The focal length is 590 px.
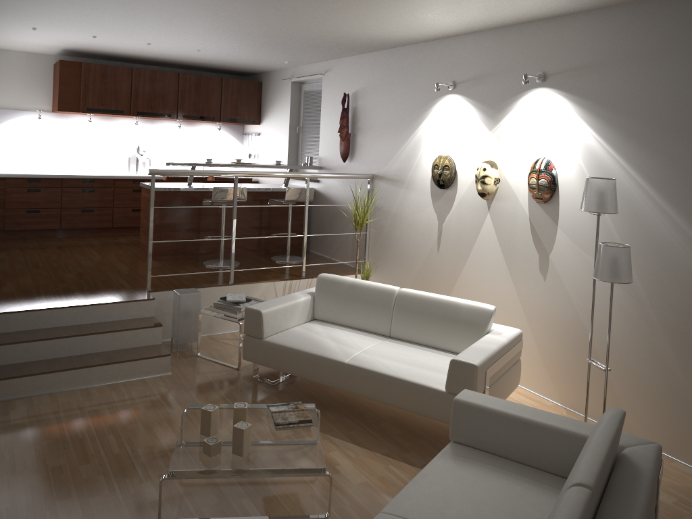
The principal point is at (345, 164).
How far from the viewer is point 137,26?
18.1 feet

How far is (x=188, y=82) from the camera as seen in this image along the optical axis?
8154mm

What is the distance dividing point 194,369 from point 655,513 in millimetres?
3252

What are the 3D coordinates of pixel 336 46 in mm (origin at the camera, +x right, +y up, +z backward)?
(-94, 1219, -6121)

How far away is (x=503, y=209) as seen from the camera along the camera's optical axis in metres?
4.72

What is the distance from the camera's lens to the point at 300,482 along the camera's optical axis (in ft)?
10.2

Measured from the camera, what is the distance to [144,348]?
454 cm

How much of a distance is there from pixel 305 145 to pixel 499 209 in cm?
362

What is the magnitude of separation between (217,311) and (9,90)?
4838 millimetres

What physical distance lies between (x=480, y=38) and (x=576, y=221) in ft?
5.76

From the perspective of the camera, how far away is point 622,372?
384cm

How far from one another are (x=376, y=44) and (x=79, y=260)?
3.79 meters

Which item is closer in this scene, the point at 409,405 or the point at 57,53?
the point at 409,405

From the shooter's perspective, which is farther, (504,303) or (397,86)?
(397,86)

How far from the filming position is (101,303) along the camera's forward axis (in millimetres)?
4644

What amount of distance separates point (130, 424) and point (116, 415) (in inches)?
6.7

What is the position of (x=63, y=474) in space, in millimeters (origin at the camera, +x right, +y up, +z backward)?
(-1465, -1606, -3073)

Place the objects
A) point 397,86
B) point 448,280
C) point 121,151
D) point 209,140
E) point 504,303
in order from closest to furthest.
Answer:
point 504,303 → point 448,280 → point 397,86 → point 121,151 → point 209,140

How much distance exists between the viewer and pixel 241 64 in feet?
25.8

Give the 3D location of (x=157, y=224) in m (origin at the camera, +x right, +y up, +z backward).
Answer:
(-2.03, -0.64, -6.36)

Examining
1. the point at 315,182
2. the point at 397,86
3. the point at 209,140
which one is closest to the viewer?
the point at 397,86

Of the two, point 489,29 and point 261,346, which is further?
point 489,29

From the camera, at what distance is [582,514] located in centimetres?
172
